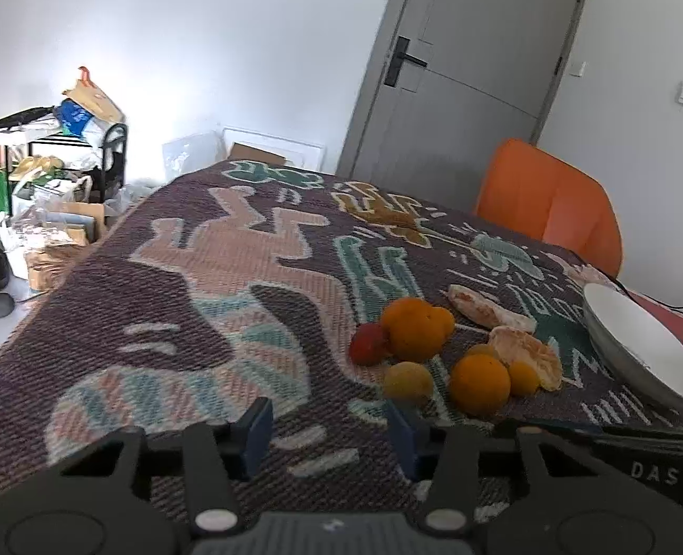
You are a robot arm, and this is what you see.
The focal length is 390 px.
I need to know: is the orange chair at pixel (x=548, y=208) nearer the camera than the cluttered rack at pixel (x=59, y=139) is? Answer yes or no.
Yes
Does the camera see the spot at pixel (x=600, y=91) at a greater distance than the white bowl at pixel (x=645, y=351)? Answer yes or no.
Yes
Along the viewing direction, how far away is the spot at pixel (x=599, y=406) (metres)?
0.259 metres
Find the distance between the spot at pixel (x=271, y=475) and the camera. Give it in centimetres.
14.7 centimetres
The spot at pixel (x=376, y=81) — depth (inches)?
60.4 inches
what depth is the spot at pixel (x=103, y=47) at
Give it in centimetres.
133.4 centimetres
